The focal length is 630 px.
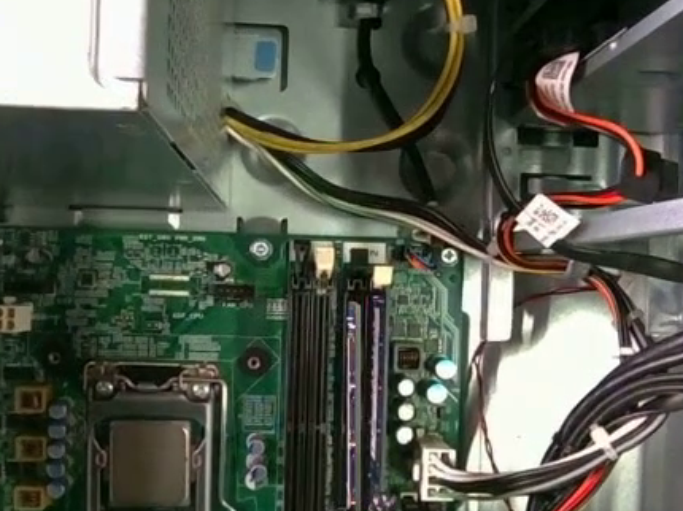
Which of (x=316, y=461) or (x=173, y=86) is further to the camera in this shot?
(x=316, y=461)

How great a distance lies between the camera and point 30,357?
0.757ft

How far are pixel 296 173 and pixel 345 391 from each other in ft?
0.269

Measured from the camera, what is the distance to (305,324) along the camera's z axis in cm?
23.7

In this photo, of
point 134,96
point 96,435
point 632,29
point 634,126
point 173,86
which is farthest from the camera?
point 634,126

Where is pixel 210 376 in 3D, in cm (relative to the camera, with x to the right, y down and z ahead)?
(-5.0, 4.6, 23.5)

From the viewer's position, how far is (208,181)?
7.25 inches

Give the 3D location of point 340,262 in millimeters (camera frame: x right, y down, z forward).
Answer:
(0, 3, 239)

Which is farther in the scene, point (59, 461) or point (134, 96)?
point (59, 461)

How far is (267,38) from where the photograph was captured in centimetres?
25.5

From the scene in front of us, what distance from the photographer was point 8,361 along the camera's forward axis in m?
0.230

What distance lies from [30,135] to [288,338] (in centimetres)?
13.8

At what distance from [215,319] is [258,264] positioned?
2.7 centimetres

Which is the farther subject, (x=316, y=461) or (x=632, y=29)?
(x=316, y=461)

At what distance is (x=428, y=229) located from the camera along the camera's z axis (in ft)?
0.783

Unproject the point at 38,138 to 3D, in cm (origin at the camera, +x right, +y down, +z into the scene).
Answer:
(-5.9, -2.3, 12.1)

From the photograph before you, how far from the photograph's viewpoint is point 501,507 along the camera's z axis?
0.256 m

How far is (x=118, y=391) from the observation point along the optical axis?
0.230 m

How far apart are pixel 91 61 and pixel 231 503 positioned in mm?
186

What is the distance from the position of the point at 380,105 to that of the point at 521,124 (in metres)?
0.057

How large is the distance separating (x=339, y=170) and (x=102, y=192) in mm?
93

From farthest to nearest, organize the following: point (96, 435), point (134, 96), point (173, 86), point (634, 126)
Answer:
point (634, 126) → point (96, 435) → point (173, 86) → point (134, 96)

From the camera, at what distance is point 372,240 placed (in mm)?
247
